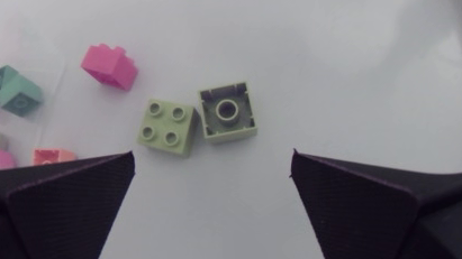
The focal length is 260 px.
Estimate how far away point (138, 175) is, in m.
0.167
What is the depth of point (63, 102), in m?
0.199
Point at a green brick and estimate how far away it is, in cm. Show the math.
Position in the image: (166, 135)
Endpoints: (162, 149), (175, 103)
Size in the image = √((175 - 162)² + (149 - 103)²) = 48 px
True size ≈ 3.0 cm
Depth = focal length · true size / size in the image = 260 · 3.0 / 48 = 16.2 cm
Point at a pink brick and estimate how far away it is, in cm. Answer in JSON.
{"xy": [106, 63], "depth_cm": 16.8}
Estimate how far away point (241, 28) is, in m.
0.199
